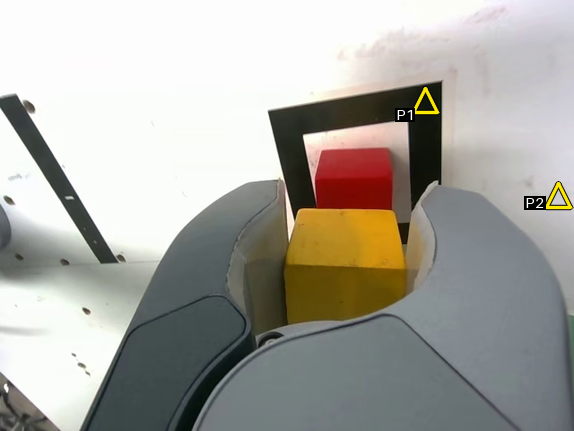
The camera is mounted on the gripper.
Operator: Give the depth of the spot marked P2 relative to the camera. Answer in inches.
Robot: 8.1 inches
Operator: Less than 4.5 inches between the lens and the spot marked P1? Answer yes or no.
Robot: no
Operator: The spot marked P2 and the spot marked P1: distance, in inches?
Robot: 3.9 inches
